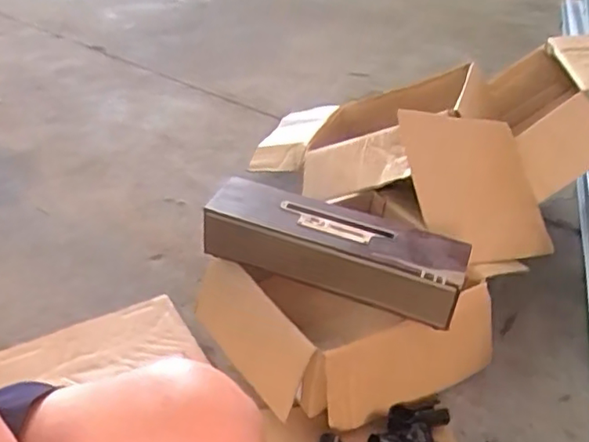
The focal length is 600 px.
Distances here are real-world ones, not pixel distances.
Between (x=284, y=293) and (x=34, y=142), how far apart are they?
977 mm

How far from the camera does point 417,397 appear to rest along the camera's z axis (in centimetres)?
86.7

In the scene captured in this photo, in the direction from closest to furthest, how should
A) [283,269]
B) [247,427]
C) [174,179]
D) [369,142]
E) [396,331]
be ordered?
[247,427] → [396,331] → [283,269] → [369,142] → [174,179]

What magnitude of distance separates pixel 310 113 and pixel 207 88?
2.161 ft

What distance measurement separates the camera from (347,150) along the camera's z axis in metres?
1.204

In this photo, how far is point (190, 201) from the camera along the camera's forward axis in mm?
1315

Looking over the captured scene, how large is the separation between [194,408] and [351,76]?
2140 millimetres

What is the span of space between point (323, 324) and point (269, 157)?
52.6 centimetres

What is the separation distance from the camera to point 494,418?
2.968 ft

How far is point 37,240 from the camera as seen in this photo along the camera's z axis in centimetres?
120.7

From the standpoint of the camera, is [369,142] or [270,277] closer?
[270,277]

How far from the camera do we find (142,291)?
1.070m

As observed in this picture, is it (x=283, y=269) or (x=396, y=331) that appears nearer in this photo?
(x=396, y=331)

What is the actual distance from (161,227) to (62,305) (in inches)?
10.54

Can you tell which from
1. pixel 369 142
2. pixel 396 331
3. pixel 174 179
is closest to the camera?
pixel 396 331

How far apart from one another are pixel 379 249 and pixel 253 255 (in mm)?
192

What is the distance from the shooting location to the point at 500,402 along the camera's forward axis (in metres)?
0.932

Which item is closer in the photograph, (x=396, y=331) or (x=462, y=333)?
(x=396, y=331)

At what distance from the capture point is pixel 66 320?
996 mm

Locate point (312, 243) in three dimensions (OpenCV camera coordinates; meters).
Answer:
(0.027, 0.032, 0.867)

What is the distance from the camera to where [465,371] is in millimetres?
925

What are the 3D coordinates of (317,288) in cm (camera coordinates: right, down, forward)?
(3.5, 10.0, 89.5)

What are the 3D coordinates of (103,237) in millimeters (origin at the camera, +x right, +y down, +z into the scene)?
(-395, 33, 1240)
